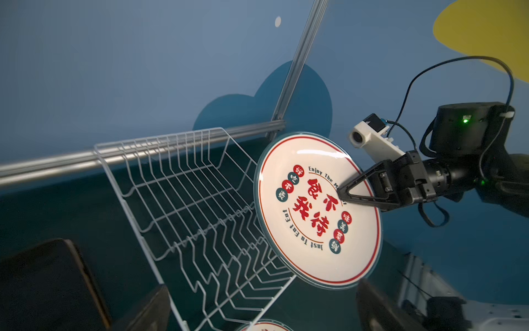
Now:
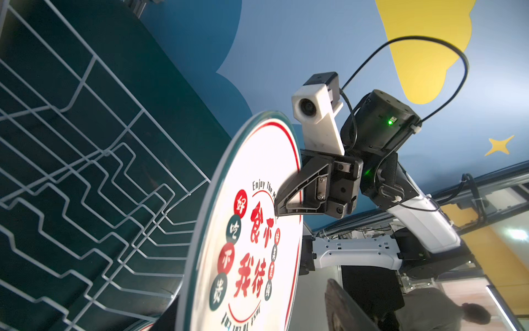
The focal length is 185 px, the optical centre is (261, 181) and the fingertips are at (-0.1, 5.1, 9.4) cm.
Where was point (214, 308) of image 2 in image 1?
[278, 199]
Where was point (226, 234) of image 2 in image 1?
[287, 176]
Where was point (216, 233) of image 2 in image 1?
[280, 171]
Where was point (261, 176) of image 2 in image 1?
[316, 166]
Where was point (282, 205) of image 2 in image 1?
[345, 191]
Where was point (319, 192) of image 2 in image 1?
[385, 186]
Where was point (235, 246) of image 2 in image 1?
[294, 186]
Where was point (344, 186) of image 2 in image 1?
[405, 173]
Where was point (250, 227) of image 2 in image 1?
[307, 186]
